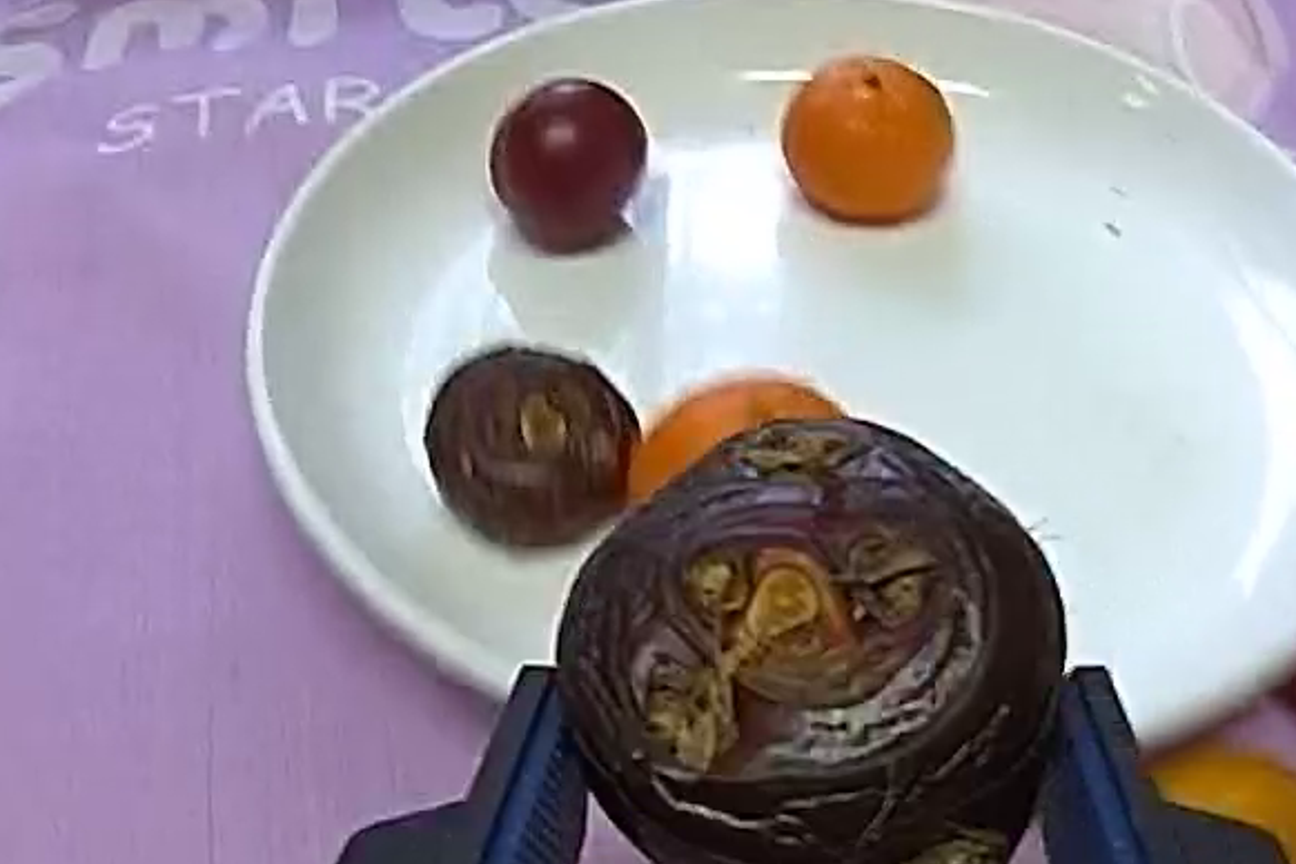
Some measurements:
Operator: If a scanner read this picture from top to bottom, which of the small orange at x=871, y=125 or the wrinkled dark fruit at x=809, y=658 would get scanned last?
Robot: The wrinkled dark fruit
Operator: If I tell someone to run a cable straight from the camera to one object, which needs less cable, the wrinkled dark fruit at x=809, y=658 or the small orange at x=871, y=125?
Robot: The wrinkled dark fruit
Operator: With y measured upward from the image's bottom edge, is the y of the small orange at x=871, y=125 less than the y of the wrinkled dark fruit at x=809, y=658?
Robot: No
